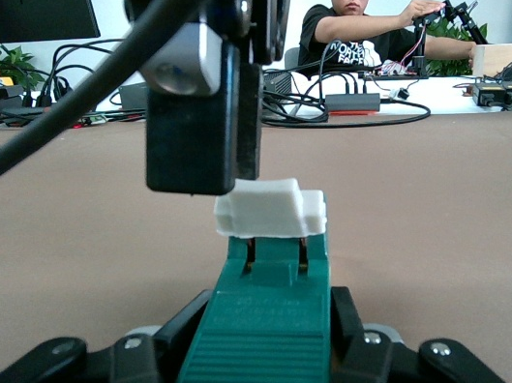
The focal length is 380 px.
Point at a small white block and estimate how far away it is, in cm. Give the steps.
Location: (259, 208)
Opposite edges: (214, 208), (325, 208)
Apparent size = 325 - 214 = 111 px
Actual size ≈ 4.5 cm
Distance = focal length * actual size / apparent size = 380 * 4.5 / 111 = 15.4 cm
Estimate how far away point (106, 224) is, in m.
0.27
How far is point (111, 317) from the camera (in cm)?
17.9
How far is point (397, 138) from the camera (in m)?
0.47
